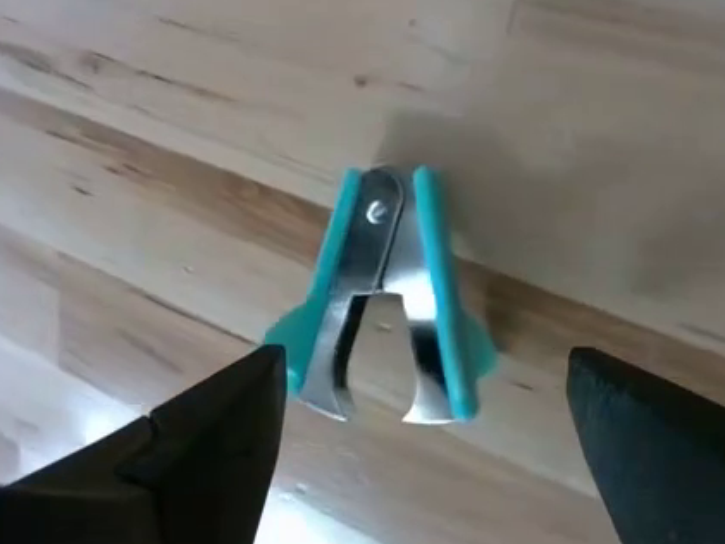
<question>In the actual world, point column 319, row 202 is how far from point column 400, row 288 (cm)?</question>
<answer>~3.6 centimeters.</answer>
<question>In the actual world, point column 629, row 231 is how far from point column 514, row 52 (cm)?</question>
<answer>~4.3 centimeters.</answer>
<question>In the actual world, point column 92, row 214 is how far from point column 672, row 114 (cm)?</question>
<answer>~16.3 centimeters.</answer>
<question>Estimate how far from the lens point column 483, row 319 is. Report lengths in cm.</question>
<answer>~12.9 centimeters.</answer>
